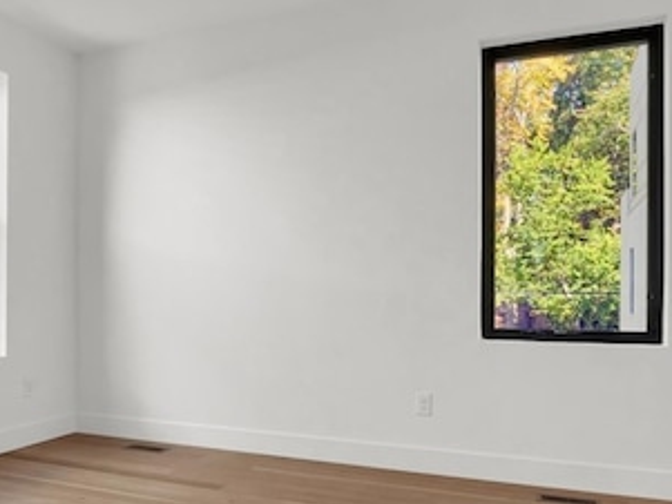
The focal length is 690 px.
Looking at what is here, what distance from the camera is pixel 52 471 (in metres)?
3.50

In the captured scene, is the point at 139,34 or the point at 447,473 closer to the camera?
the point at 447,473

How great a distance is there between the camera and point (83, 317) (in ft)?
15.1

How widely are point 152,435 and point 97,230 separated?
146cm

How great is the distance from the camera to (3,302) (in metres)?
4.00

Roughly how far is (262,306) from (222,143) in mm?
1059

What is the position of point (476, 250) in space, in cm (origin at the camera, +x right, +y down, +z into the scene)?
(72, 1, 378)

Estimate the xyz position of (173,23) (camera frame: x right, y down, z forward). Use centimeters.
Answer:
(-103, -142, 429)

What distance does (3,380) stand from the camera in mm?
3966

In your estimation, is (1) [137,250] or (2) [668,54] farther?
(1) [137,250]

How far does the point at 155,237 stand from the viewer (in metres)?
4.46

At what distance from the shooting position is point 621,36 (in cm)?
375

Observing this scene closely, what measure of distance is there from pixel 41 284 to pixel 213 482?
186cm

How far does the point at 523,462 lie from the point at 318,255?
5.15 feet

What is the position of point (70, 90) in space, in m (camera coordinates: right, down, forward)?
(-1.86, -1.12, 4.67)

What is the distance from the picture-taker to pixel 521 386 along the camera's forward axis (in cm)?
367

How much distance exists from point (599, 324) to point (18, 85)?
3654mm

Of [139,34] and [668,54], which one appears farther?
[139,34]

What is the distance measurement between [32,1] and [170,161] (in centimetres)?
123

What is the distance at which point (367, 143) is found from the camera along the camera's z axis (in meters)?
4.00

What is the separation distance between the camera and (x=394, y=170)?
12.9 ft
